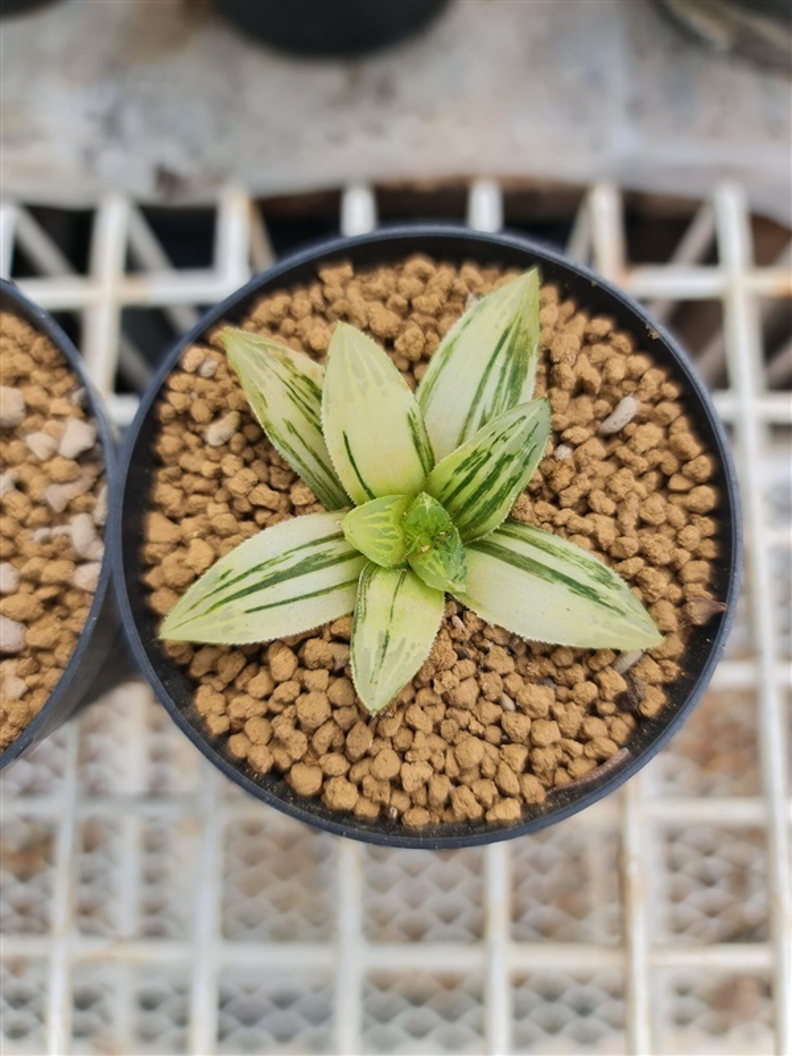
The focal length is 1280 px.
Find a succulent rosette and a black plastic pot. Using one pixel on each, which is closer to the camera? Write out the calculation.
Succulent rosette: at (409, 503), depth ≈ 18.0 cm
Black plastic pot: at (458, 254), depth ≈ 20.4 cm
Compare the depths: 18.0 < 20.4
Closer: succulent rosette
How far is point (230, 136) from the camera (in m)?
0.256
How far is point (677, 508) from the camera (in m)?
0.195
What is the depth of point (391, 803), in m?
0.187
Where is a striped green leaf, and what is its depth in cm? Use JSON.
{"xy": [552, 592], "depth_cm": 17.8}
